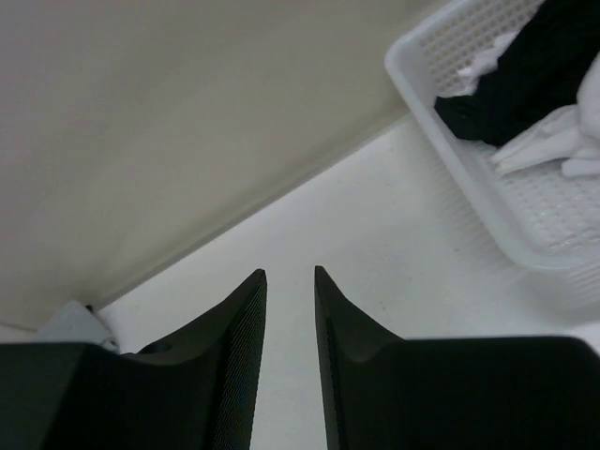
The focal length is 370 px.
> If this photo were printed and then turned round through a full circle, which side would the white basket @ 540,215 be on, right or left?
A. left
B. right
B
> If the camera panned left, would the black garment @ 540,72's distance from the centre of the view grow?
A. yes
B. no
A
